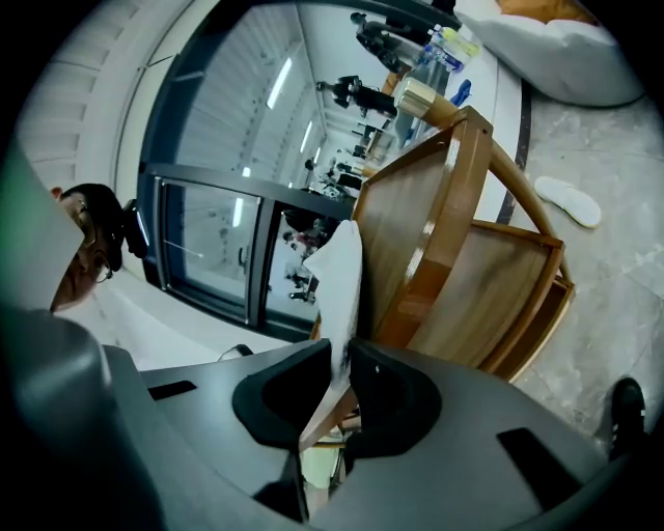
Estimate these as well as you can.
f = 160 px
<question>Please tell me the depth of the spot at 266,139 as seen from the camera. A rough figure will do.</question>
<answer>292 cm.</answer>
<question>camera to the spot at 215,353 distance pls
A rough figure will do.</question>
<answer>73 cm.</answer>
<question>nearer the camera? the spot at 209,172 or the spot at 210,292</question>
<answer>The spot at 209,172.</answer>
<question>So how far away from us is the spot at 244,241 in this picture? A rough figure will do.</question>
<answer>81 cm.</answer>
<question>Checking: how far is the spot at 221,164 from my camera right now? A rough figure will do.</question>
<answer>217 cm.</answer>
